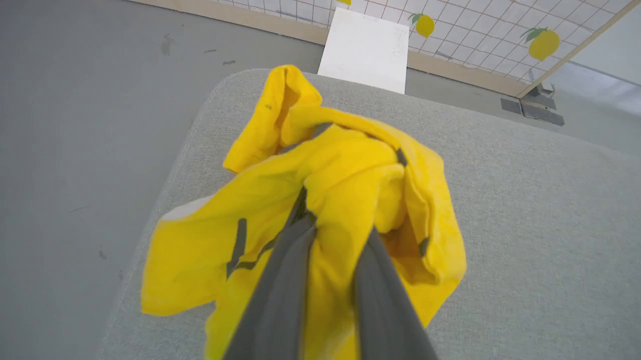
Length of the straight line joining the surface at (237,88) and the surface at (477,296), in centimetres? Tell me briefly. Best guess: 35.1 centimeters.
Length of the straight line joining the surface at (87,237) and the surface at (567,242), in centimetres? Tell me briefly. Best guess: 81.6 centimeters.
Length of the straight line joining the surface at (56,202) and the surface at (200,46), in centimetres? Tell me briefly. Best guess: 58.2 centimeters.
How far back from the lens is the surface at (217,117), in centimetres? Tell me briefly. Depth: 29.6 centimeters.
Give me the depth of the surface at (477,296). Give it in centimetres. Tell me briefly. Estimated at 22.4 centimeters.
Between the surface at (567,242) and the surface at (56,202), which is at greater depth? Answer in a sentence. That's the surface at (56,202).
